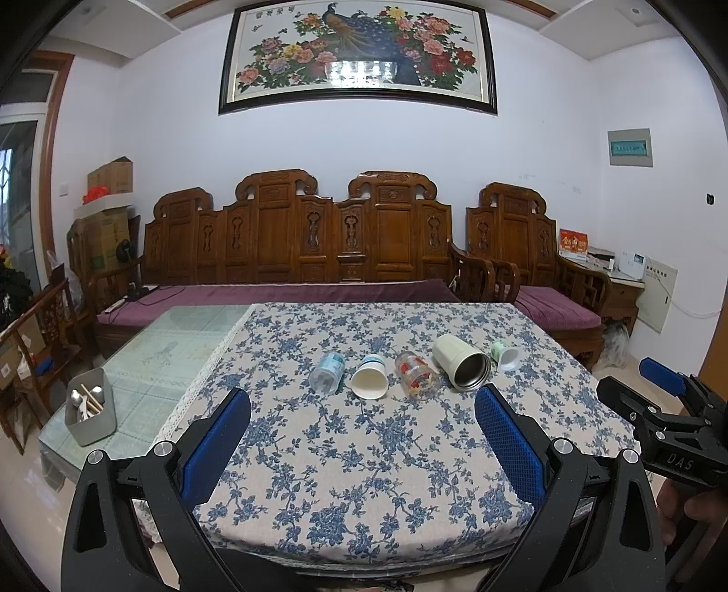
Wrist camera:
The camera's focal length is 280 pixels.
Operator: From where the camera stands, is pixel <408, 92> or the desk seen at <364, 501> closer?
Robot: desk seen at <364, 501>
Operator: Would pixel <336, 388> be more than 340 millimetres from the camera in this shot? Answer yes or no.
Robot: yes
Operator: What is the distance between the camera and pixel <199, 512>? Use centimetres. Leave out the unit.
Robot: 26
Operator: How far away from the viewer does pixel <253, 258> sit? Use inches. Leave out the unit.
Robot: 63
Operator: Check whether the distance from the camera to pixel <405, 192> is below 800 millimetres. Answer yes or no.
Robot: no
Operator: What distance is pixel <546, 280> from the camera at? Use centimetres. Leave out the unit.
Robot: 160
